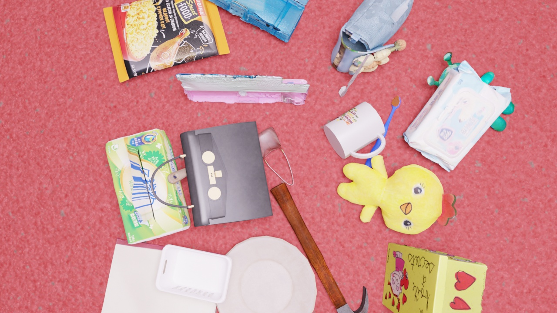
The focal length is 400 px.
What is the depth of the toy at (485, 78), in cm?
78.1
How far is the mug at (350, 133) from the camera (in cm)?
75.4
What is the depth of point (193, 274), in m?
0.693
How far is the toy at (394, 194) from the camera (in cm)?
74.1
